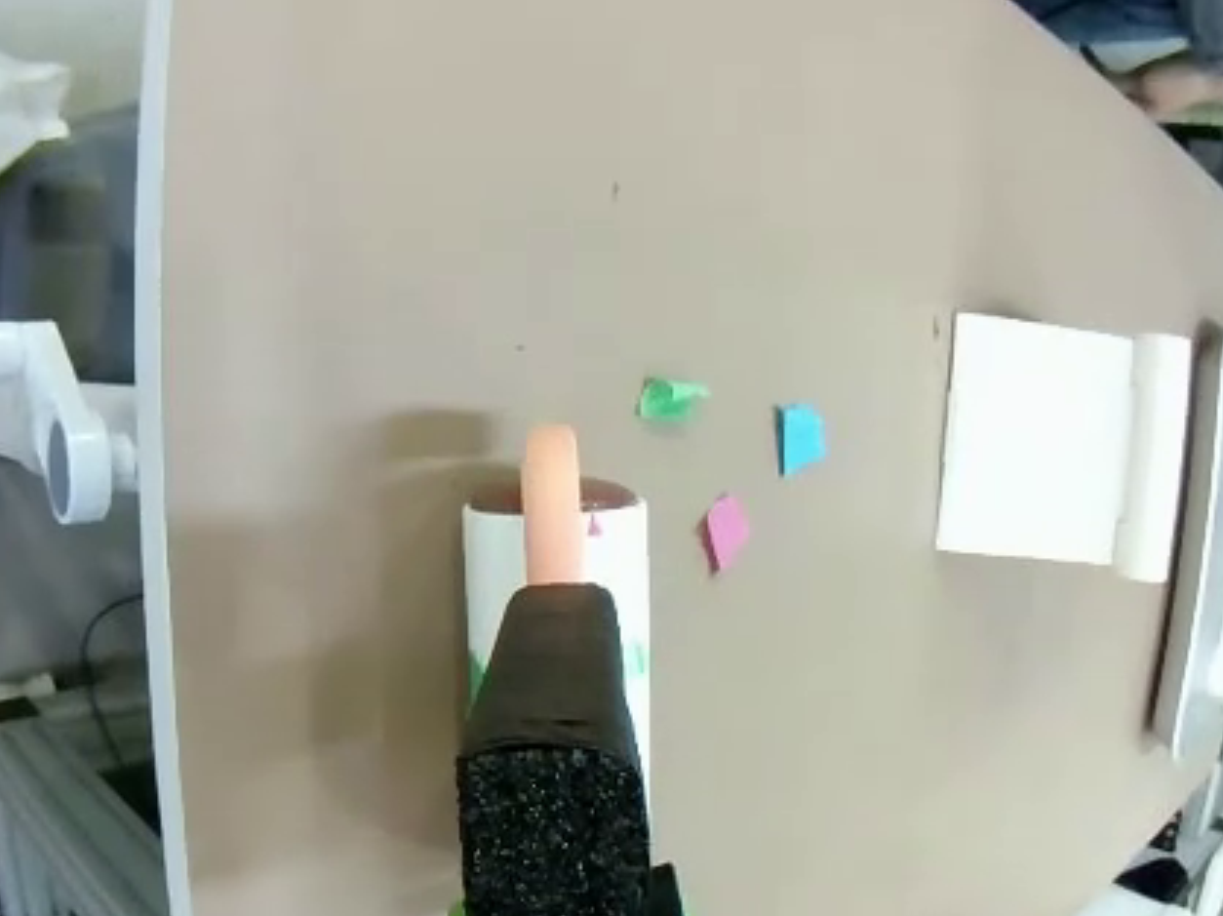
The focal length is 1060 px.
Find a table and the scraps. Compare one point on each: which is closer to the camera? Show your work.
Table: at (425, 194), depth ~ 24.3 cm
Scraps: at (729, 528), depth ~ 33.8 cm
Compare the depths: 24.3 < 33.8
Answer: table
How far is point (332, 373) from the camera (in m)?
0.239
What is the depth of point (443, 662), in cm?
27.8
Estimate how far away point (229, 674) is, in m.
0.240
